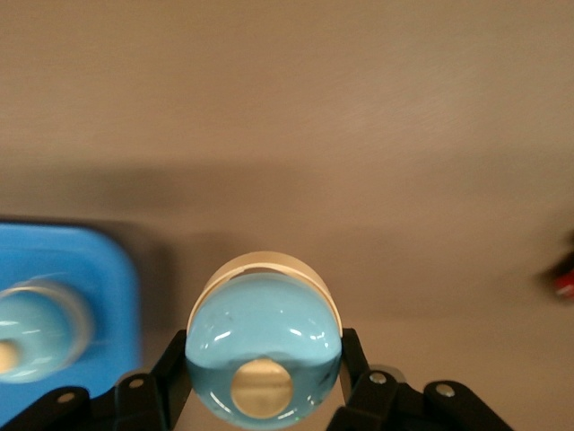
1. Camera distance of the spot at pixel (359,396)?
It's 101 millimeters away.
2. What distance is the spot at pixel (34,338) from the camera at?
I'd say 208 millimeters.
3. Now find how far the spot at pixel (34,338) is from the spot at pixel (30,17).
192 millimeters
